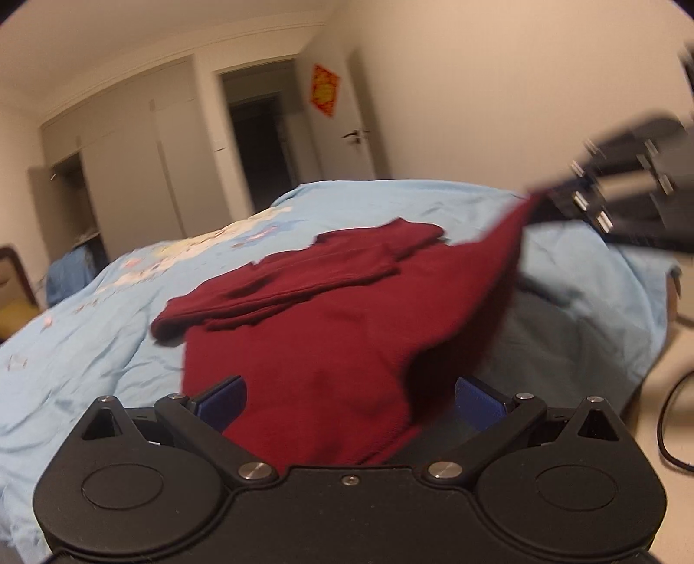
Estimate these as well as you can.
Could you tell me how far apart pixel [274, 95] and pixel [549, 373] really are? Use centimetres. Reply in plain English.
The 3D distance between pixel [274, 95] and pixel [549, 373] comes to 459.2 centimetres.
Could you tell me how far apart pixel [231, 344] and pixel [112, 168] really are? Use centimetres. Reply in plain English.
The 3D distance between pixel [231, 344] and pixel [112, 168] comes to 319.6 centimetres.
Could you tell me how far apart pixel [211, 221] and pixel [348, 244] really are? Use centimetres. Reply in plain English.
The 3D distance between pixel [211, 221] and pixel [348, 244] comes to 272.6 centimetres.
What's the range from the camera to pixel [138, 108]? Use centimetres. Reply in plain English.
The distance between the lens and pixel [138, 108] is 219.3 centimetres.
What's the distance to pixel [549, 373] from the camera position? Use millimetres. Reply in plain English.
The camera sees pixel [549, 373] at a depth of 224 millimetres.
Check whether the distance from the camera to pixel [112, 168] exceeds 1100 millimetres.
yes
